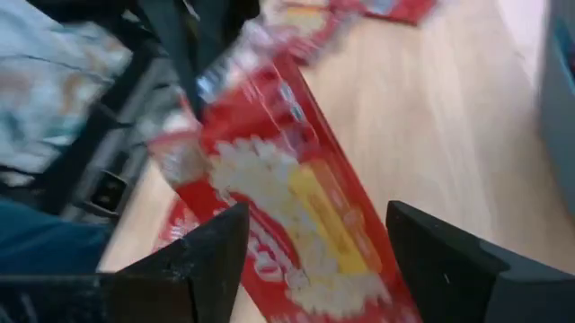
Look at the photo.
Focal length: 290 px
Input: Is the red snack packet at pixel (x=322, y=277) still farther away than 3 centimetres along the line the tool tip is pointing? (Y/N)
Output: N.
Input: how do i move the hand so it points straight at the red snack packet at pixel (x=322, y=277), left/right and up/down
Use cm. Roughly is fine. Don't use digits.
Output: One centimetre to the right and five centimetres down.
